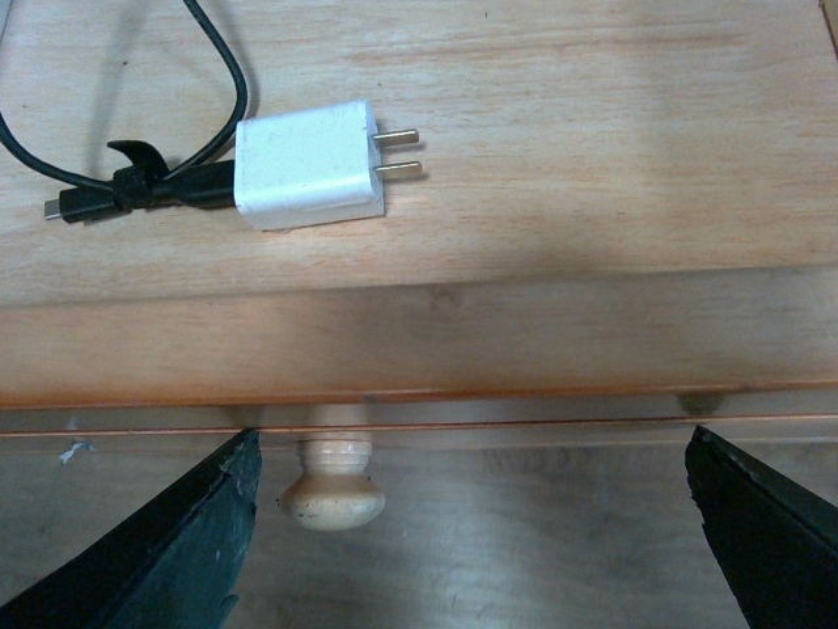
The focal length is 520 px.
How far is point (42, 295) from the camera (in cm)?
17.2
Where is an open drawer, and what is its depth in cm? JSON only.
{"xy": [589, 105], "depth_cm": 17.2}
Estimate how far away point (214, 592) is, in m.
0.082
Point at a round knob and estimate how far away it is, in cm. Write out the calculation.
Pixel: (333, 486)
Edges: (289, 486), (372, 482)
Span in pixels = √((372 - 289)² + (486 - 482)²) = 83 px
Real span ≈ 1.6 cm
Distance = focal length × real span / span in pixels = 520 × 1.6 / 83 = 10.0 cm
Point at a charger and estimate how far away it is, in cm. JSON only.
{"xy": [307, 167], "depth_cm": 14.5}
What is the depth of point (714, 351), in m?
0.081
